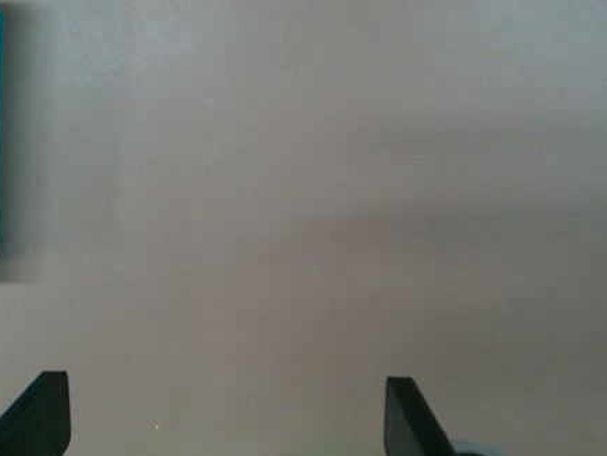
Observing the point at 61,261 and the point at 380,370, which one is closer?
the point at 61,261

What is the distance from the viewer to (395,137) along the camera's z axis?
2.053 ft

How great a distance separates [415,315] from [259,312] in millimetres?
194

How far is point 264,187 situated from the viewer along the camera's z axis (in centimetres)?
63.1

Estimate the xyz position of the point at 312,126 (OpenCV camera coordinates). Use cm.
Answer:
(0.9, -11.7, 61.6)

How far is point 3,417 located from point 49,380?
0.055 feet

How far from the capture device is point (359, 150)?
62.7 cm

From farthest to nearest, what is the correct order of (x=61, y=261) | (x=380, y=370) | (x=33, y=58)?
(x=380, y=370) > (x=61, y=261) > (x=33, y=58)

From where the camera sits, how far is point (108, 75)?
58.4 centimetres

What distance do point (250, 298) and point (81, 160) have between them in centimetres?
26.3

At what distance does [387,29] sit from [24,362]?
0.606 m

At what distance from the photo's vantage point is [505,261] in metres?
0.677

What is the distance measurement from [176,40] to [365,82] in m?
0.216

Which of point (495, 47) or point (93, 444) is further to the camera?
point (93, 444)

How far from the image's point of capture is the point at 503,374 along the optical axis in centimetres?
72.1

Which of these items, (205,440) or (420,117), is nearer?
(420,117)

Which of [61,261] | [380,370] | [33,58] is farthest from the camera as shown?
[380,370]

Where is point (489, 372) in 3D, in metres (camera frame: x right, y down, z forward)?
(0.238, 0.185, 0.718)

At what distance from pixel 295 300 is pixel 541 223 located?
31.0 cm

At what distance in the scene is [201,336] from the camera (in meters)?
0.679

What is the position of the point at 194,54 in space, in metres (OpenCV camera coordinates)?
(-0.122, -0.194, 0.585)

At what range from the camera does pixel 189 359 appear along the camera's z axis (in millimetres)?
687

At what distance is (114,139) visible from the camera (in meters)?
0.604
